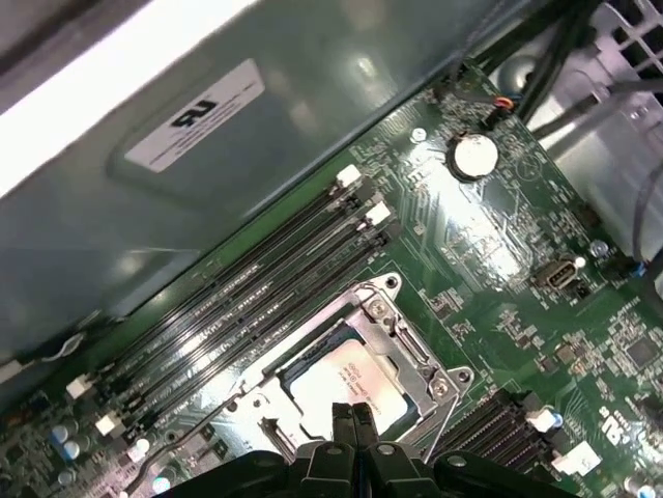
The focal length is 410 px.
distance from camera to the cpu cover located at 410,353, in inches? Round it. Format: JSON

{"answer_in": 7}

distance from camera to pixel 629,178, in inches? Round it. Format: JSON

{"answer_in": 8}

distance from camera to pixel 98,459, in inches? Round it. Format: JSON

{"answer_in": 7}

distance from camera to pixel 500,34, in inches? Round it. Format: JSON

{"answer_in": 8}

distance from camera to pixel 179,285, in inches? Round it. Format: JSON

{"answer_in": 8}

